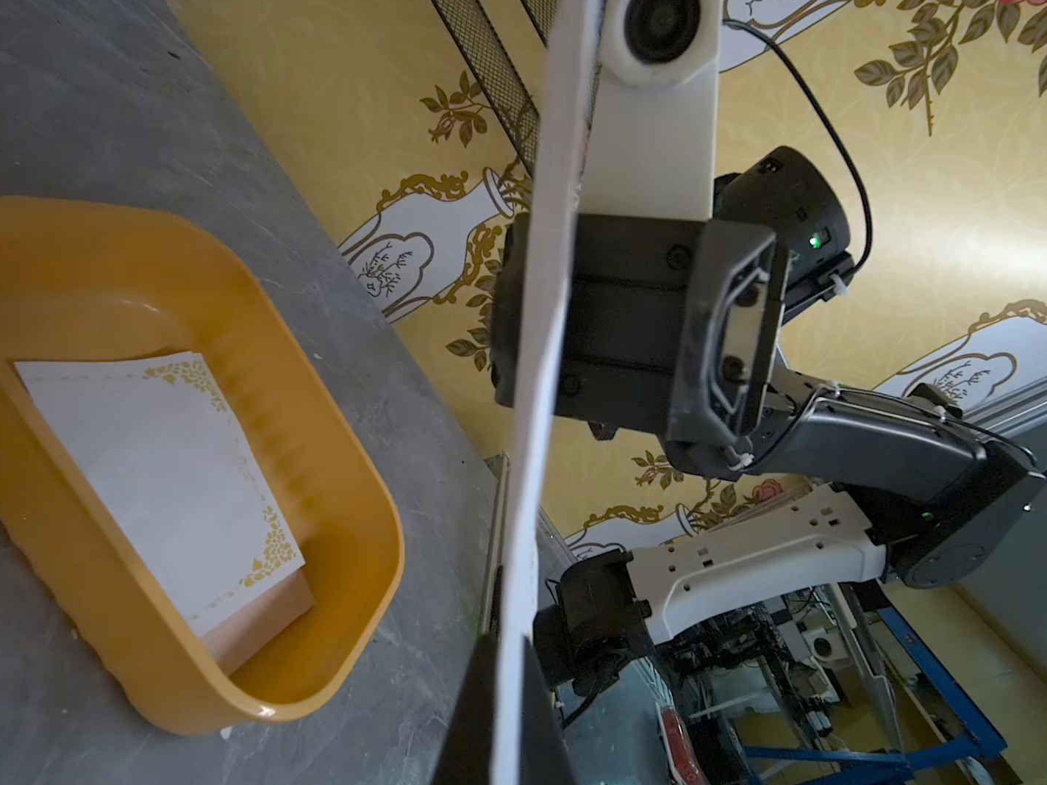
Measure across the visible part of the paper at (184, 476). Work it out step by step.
Physical span ≈ 14.4 cm
Opposite edges: (104, 361), (264, 591)
Apparent span = sqrt((264 - 104)^2 + (591 - 361)^2) = 280 px
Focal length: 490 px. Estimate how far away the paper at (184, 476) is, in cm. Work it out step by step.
Distance = focal length * physical span / apparent span = 490 * 14.4 / 280 = 25.2 cm
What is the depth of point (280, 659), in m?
0.253
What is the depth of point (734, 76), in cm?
57.2
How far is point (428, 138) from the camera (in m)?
0.618
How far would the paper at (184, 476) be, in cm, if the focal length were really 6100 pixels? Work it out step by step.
Distance = focal length * physical span / apparent span = 6100 * 14.4 / 280 = 313.7 cm
